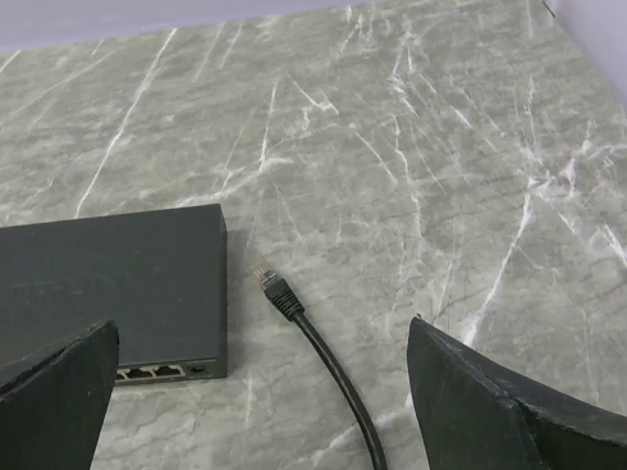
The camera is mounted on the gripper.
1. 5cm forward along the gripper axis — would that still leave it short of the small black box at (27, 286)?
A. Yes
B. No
A
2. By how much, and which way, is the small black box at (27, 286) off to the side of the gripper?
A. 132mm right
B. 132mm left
B
